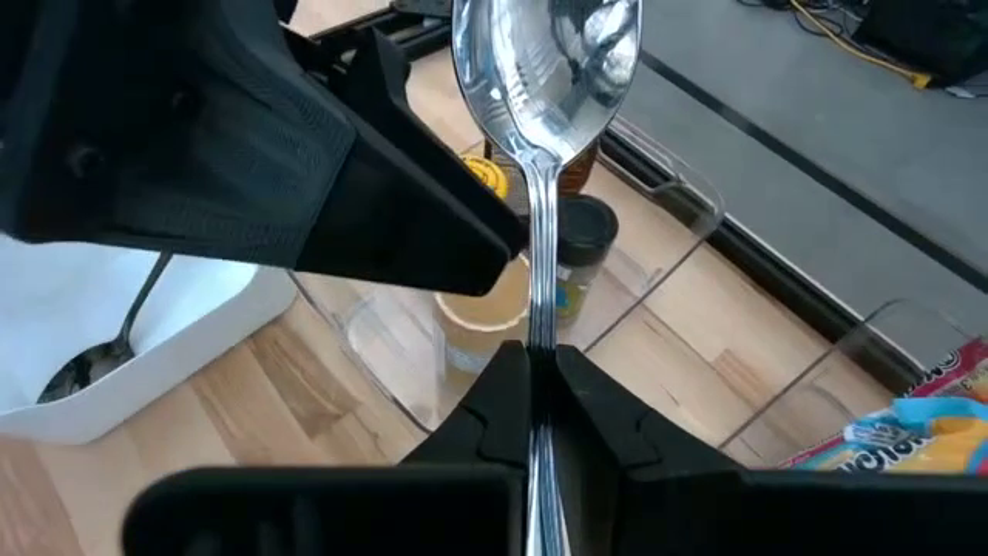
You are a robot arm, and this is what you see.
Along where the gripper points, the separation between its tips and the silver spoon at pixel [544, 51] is 0.8 inches.
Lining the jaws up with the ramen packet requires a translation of 8.5 inches right and 4.5 inches down.
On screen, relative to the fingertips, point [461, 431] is lower.
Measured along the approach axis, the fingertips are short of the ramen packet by 4.8 inches.
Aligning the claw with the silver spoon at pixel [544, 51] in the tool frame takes 0.0 inches right and 2.5 inches up.
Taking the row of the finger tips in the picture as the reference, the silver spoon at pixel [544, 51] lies above it.
